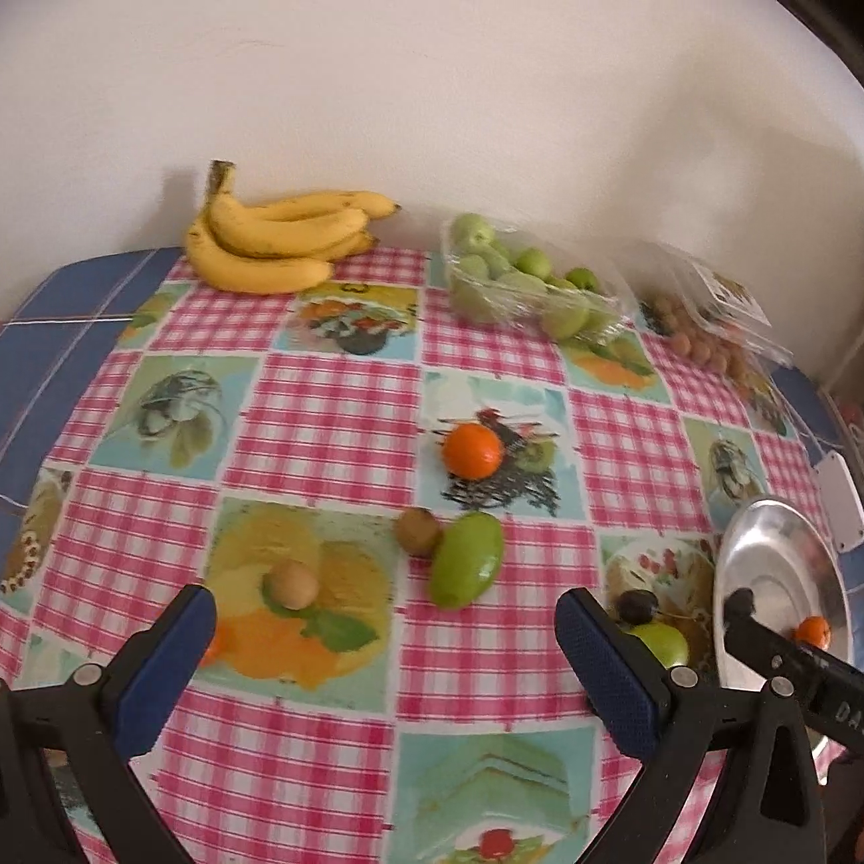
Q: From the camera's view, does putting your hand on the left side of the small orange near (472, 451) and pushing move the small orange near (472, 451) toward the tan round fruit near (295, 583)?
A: no
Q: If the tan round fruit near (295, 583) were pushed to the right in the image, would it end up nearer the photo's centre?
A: yes
